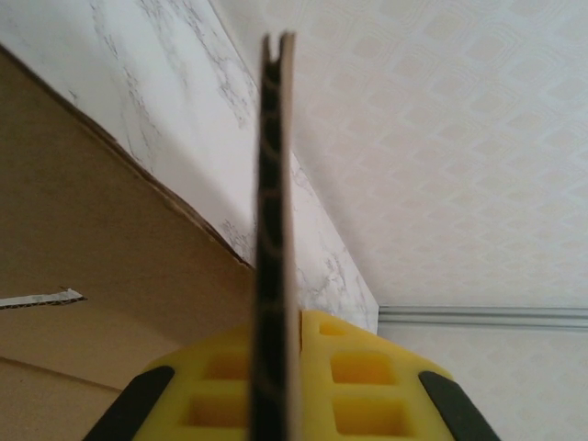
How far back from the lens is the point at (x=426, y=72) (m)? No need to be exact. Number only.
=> 0.37
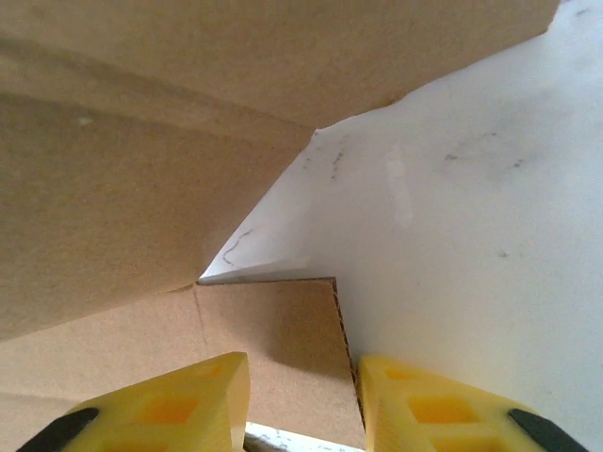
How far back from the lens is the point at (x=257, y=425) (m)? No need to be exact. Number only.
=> 0.11
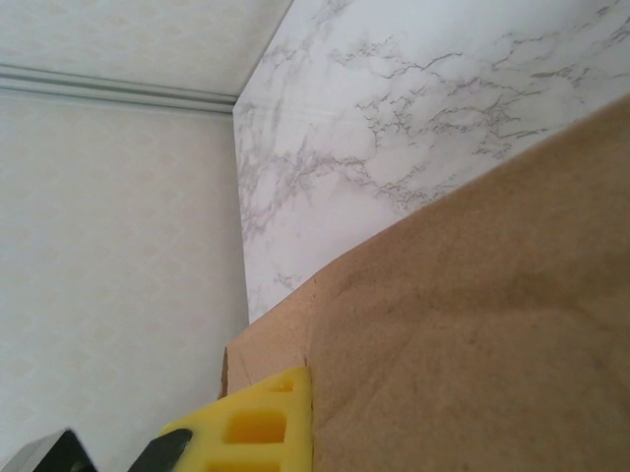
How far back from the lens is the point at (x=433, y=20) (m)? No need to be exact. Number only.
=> 0.26
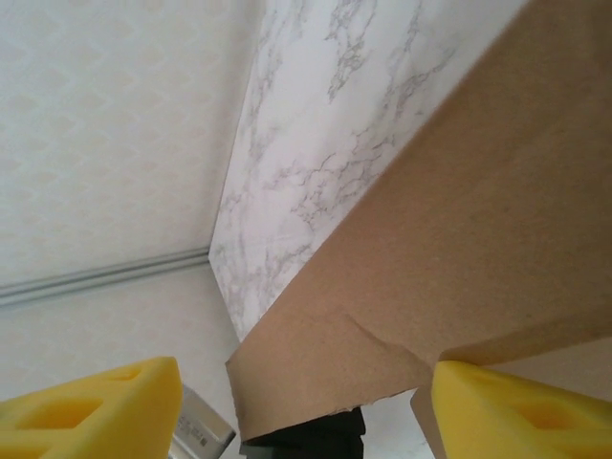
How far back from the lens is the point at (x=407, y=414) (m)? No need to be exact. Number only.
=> 0.35
